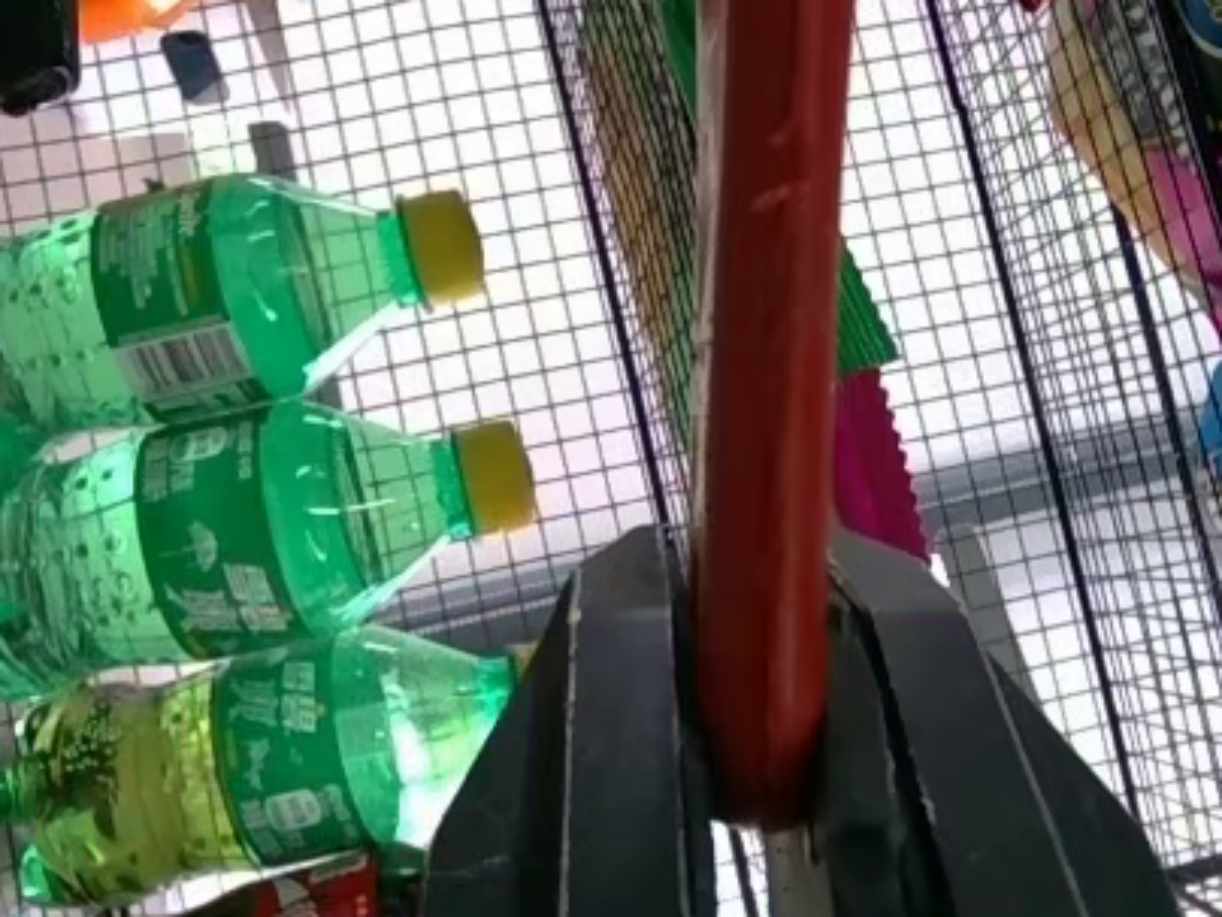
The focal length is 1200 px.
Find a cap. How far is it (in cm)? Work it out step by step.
Position in the image: (446, 249)
Edges: (427, 194), (462, 297)
Size in pixels = sqrt((462 - 427)**2 + (297 - 194)**2) = 109 px
Real size ~ 2.9 cm
Depth = focal length * real size / size in pixels = 1200 * 2.9 / 109 = 31.9 cm
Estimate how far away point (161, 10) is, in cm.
36.3
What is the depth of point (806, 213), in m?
0.065
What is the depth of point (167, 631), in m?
0.294
